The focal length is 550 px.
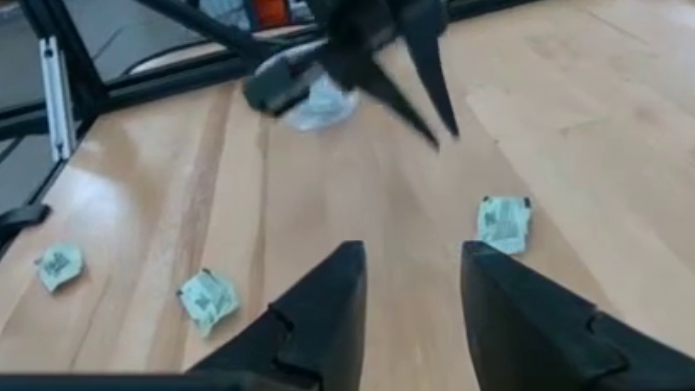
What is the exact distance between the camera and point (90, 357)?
1.111 feet

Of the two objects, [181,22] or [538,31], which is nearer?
[538,31]

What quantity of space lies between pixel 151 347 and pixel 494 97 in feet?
1.135

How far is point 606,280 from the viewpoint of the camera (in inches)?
11.51

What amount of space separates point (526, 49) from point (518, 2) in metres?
0.149

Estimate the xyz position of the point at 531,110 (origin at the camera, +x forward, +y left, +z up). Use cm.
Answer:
(45.5, -15.5, 7.1)

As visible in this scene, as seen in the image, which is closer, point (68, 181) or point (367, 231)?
point (367, 231)

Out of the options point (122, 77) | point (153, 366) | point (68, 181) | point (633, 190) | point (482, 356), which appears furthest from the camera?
point (122, 77)

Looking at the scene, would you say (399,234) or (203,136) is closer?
(399,234)

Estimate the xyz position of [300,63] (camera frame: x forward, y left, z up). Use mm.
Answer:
(342, 30, 83)

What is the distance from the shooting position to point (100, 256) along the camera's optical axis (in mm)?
427

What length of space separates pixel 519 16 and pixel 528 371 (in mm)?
644

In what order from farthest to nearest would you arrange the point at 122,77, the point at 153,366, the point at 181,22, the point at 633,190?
the point at 122,77, the point at 181,22, the point at 633,190, the point at 153,366

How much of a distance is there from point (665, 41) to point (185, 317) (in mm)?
485

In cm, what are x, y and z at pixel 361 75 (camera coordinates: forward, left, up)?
(32.6, -0.8, 7.2)

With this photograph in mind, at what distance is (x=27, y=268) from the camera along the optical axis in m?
0.439

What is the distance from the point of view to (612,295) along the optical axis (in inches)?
11.16

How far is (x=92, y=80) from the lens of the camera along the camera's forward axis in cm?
67.4

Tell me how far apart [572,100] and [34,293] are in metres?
0.449

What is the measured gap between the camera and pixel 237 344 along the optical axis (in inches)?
2.59

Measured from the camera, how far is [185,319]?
13.64 inches

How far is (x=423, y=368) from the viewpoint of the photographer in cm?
27.6

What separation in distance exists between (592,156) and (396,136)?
161mm
